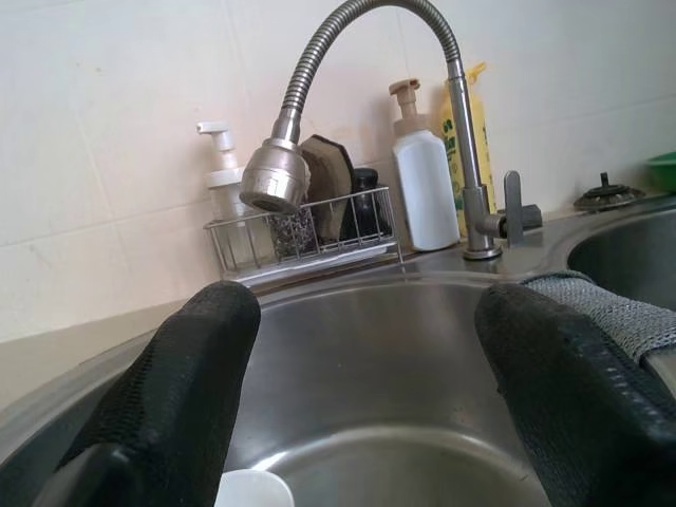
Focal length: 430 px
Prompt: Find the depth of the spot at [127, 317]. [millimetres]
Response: 502

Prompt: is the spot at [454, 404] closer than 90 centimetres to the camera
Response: yes

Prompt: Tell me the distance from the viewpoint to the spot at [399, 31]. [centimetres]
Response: 51.1

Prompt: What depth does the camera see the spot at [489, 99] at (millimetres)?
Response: 539

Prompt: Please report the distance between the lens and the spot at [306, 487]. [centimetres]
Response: 41.7

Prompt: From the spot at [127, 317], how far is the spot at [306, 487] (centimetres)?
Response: 27.9

